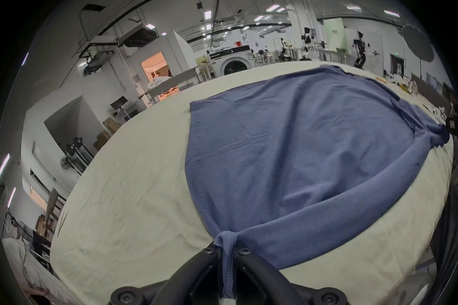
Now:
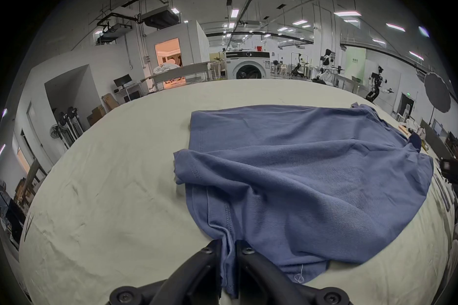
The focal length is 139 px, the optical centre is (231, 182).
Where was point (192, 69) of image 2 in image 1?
[182, 77]
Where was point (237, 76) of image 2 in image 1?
[225, 73]
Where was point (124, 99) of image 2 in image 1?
[124, 119]
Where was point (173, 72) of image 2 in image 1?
[166, 84]
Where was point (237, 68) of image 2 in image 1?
[223, 66]
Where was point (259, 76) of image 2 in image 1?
[245, 68]
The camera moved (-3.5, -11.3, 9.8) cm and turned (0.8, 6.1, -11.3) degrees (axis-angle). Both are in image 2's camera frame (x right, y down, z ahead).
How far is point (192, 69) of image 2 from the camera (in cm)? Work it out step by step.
In image 1: (182, 77)
Lens distortion: too large to triangulate
Depth: about 133.5 cm
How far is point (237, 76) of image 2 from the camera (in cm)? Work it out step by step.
In image 1: (225, 73)
Lens distortion: too large to triangulate
Depth: about 152.7 cm
